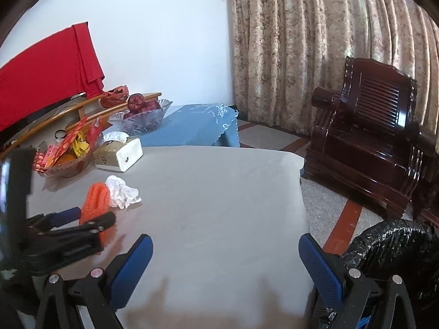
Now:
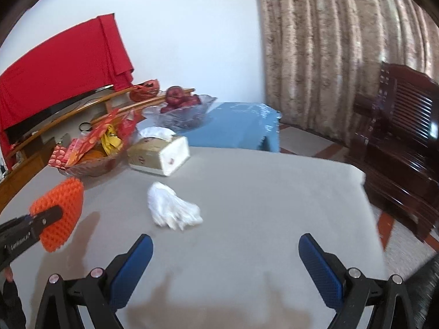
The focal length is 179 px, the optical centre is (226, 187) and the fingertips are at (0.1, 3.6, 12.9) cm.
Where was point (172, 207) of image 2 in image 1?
[119, 191]
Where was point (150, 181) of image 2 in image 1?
[110, 176]
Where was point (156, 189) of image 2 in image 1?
[109, 180]
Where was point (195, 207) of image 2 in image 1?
[136, 190]
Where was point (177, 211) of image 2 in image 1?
[123, 194]
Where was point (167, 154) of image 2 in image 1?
[122, 153]
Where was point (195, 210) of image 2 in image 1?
[136, 193]
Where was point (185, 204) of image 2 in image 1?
[130, 189]
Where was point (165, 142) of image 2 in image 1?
[121, 143]
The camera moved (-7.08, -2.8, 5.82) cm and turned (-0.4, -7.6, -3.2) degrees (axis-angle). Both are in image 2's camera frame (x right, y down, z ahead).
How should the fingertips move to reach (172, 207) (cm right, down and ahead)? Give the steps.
In image 1: (119, 191)
Lens distortion: too large to triangulate
Depth ≈ 22.0 cm
Right of the camera ≈ -6.9 cm
Down from the camera ≈ 2.6 cm
From the fingertips = (right, down, depth) − fingertips = (-6.9, 2.6, 22.0) − (0.1, 3.6, 12.9) = (-7.0, -1.0, 9.1) cm
If I closed now, would that point be between the fingertips? no
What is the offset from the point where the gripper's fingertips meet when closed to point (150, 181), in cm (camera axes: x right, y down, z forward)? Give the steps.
In image 1: (110, 176)
Lens distortion: too large to triangulate
Depth ≈ 33.0 cm
Right of the camera ≈ -14.9 cm
Down from the camera ≈ -1.2 cm
From the fingertips = (right, down, depth) − fingertips = (-14.9, -1.2, 33.0) − (0.1, 3.6, 12.9) = (-15.0, -4.8, 20.1) cm
If I closed now, would that point be between the fingertips? no
